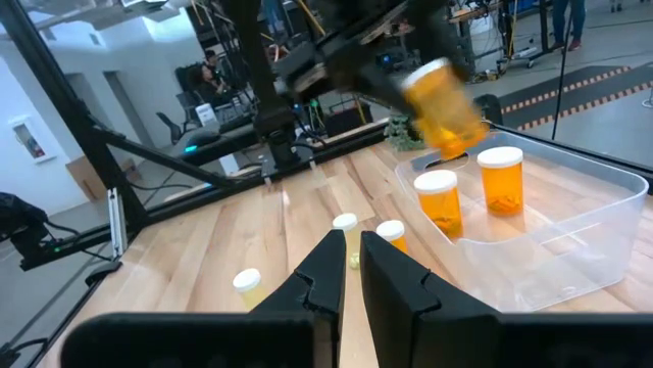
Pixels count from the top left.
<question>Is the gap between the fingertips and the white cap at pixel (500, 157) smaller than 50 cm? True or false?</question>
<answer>True</answer>
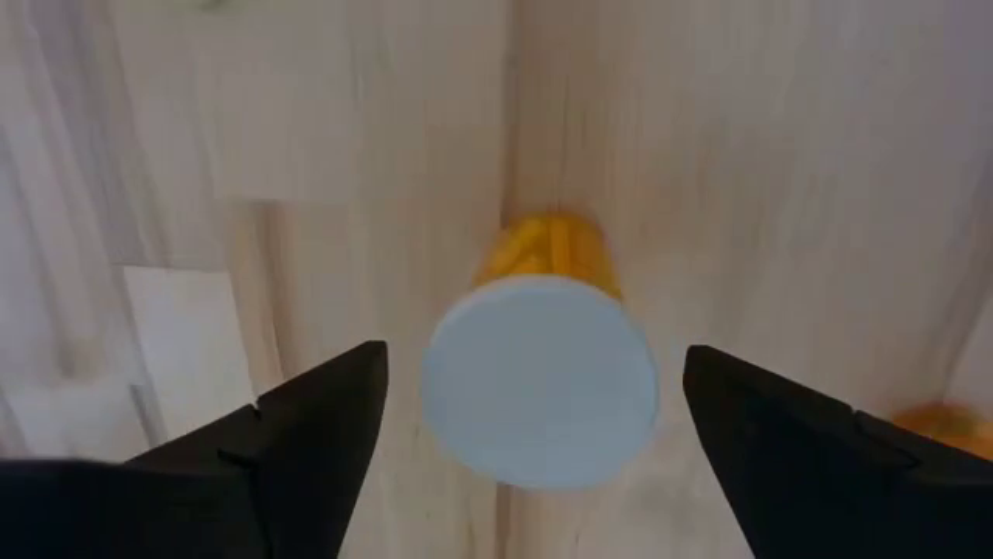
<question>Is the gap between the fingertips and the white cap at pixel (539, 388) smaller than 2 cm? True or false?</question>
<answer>False</answer>
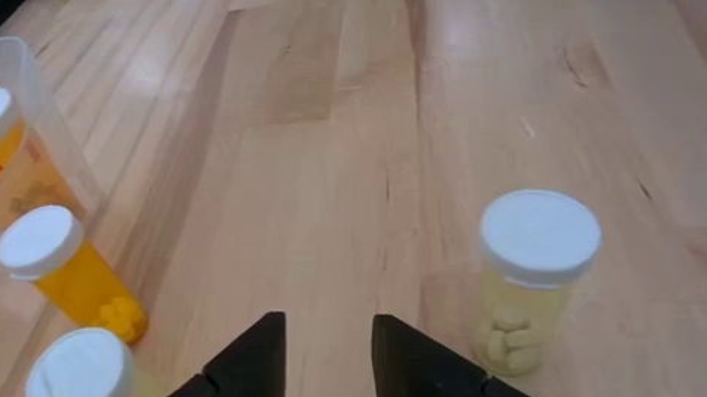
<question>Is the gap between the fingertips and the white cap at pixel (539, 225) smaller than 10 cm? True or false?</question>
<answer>True</answer>
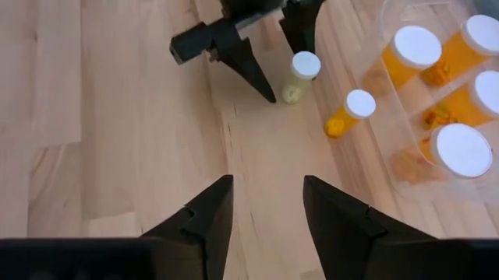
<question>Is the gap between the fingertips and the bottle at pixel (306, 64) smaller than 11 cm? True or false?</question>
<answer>False</answer>
